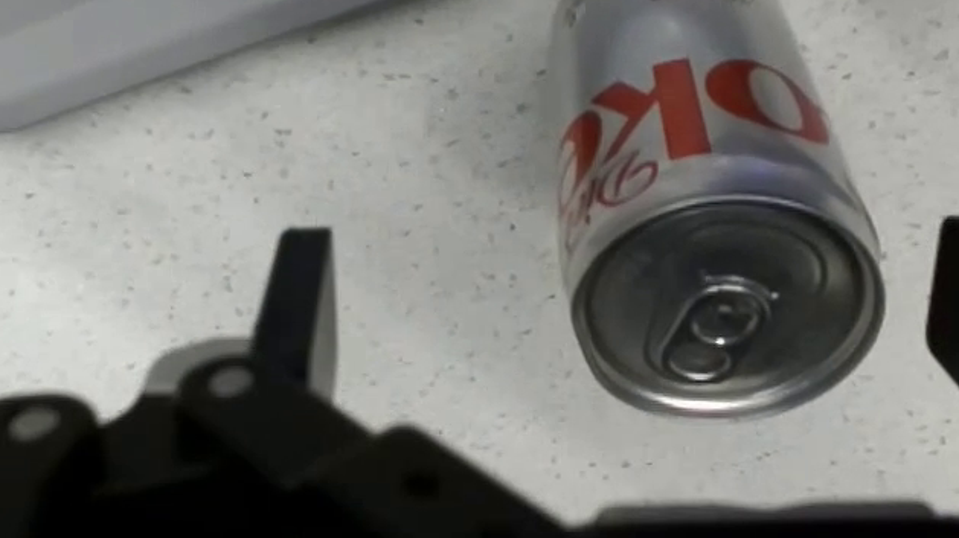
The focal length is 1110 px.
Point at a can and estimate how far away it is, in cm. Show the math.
Pixel: (715, 235)
Opposite edges: (557, 209), (839, 145)
Apparent size = sqrt((839 - 557)^2 + (209 - 145)^2) = 289 px
Real size: about 5.1 cm
Distance = focal length * real size / apparent size = 1110 * 5.1 / 289 = 19.6 cm
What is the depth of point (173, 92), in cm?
30.3
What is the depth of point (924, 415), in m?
0.354
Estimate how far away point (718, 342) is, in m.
0.197
